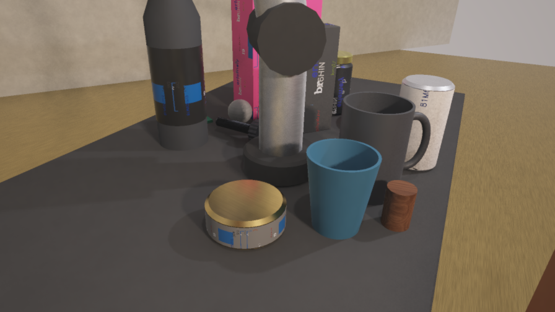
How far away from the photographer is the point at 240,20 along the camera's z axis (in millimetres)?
625

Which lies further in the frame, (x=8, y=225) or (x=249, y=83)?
(x=249, y=83)

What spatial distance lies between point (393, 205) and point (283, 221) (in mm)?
116

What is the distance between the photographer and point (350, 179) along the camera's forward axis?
34.2 cm

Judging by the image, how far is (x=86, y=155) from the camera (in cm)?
53.9

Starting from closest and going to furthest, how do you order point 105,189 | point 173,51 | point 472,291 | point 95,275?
point 95,275
point 105,189
point 173,51
point 472,291

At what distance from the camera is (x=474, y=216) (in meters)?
1.55

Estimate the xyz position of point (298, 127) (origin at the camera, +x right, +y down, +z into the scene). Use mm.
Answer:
(27, -35, 467)

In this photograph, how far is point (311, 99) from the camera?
1.986ft

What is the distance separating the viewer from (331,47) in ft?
1.90

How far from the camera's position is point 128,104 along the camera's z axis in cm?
265.3

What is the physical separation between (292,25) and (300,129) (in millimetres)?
133

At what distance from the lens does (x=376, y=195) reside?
0.44m

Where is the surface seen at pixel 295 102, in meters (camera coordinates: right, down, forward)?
(0.021, -0.064, 0.446)

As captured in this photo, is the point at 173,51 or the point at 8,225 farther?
the point at 173,51

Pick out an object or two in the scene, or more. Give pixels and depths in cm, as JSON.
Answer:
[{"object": "cup", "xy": [340, 187], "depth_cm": 34.8}, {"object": "can", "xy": [245, 214], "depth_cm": 36.3}, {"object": "ball", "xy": [240, 111], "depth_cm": 63.3}]

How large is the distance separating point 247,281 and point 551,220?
1672 millimetres

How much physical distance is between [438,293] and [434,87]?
3.061 feet
